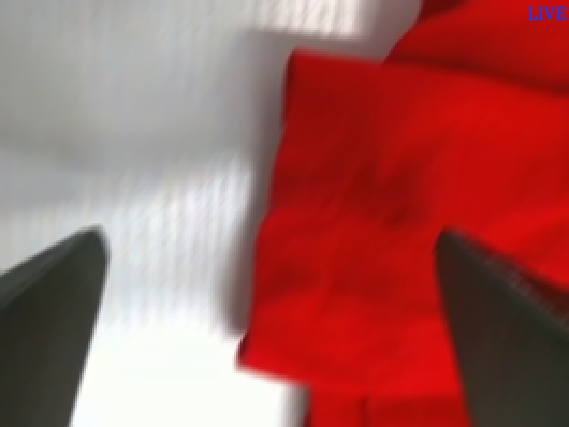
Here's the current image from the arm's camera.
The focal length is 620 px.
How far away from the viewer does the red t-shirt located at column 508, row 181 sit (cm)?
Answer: 17.1 centimeters
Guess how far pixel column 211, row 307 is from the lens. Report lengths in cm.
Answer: 19.1 centimeters
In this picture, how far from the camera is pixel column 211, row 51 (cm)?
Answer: 15.7 centimeters
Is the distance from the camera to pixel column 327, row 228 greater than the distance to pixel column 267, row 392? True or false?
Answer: false
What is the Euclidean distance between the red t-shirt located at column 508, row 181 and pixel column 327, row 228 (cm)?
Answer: 5.1 centimeters
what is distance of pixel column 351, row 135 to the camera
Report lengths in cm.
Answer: 15.8 centimeters
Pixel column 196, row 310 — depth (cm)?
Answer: 18.9 centimeters
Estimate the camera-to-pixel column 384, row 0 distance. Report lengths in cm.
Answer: 16.3 centimeters
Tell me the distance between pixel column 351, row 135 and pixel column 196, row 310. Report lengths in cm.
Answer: 7.3 centimeters
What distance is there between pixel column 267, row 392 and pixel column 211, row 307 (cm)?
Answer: 4.1 centimeters
